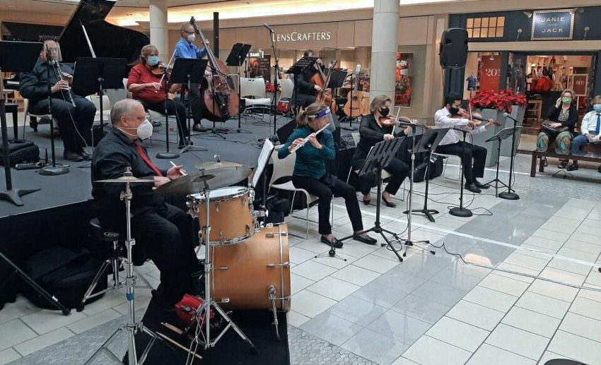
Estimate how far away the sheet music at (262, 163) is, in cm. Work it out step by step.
Opposite edges: (270, 140), (252, 187)
Physical size: about 38.8 cm
Apparent size = sqrt((270 - 252)^2 + (187 - 140)^2) = 50 px
Focal length: about 510 px
Depth = focal length * physical size / apparent size = 510 * 38.8 / 50 = 395.8 cm
